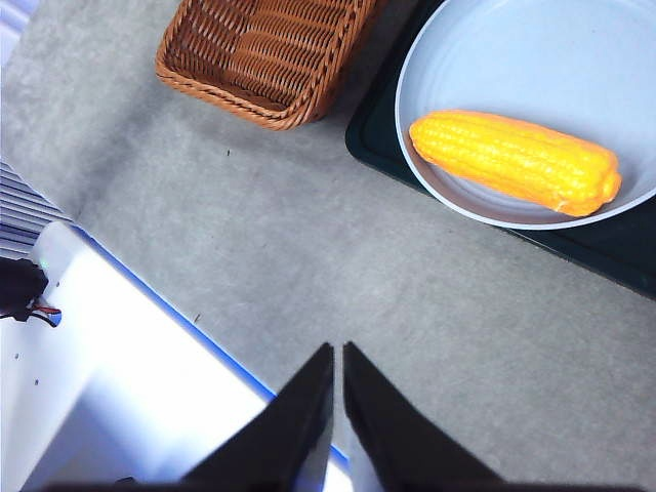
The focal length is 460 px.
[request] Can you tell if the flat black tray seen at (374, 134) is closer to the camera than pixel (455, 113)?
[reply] no
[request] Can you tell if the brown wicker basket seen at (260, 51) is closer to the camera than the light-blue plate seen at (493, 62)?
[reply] no
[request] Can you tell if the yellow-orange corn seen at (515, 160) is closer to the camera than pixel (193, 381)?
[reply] yes
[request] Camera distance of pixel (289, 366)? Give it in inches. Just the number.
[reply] 14.2
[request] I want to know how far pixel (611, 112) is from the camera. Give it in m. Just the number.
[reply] 0.296
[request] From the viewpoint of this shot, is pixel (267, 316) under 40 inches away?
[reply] yes
